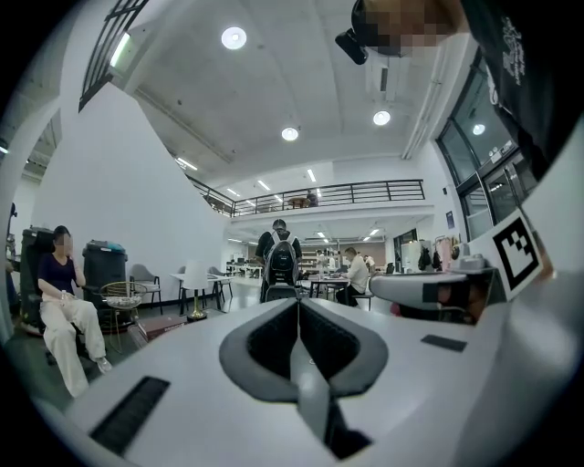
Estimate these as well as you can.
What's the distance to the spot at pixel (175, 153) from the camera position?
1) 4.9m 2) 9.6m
1

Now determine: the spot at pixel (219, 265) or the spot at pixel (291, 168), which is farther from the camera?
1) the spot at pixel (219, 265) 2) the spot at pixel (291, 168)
2

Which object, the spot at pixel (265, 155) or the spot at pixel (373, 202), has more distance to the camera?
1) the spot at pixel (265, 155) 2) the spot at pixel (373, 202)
1

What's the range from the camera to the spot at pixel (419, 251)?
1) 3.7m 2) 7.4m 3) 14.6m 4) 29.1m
1

